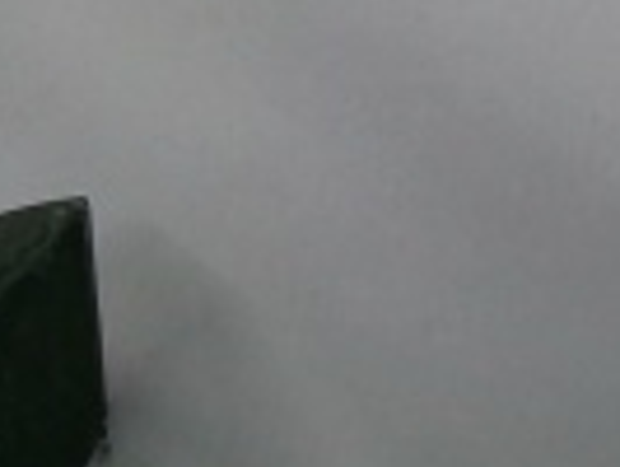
Tell me the distance from the viewpoint to the spot at pixel (114, 291). [millimeters] A rough figure will do. 111
Which lies at a shorter distance from the camera: the spot at pixel (617, 151) or the spot at pixel (44, 329)? spot at pixel (44, 329)
Compute the depth of the spot at pixel (146, 338) in camera coordinates. [millimeters] A rough figure will do. 108
What's the range from the camera to the spot at pixel (244, 361)? [millimeters] A rough figure will do. 105
How far would I have to move to get from the spot at pixel (617, 151) to the spot at pixel (146, 338) in a straight line? [millimeters] A rough figure will do. 54
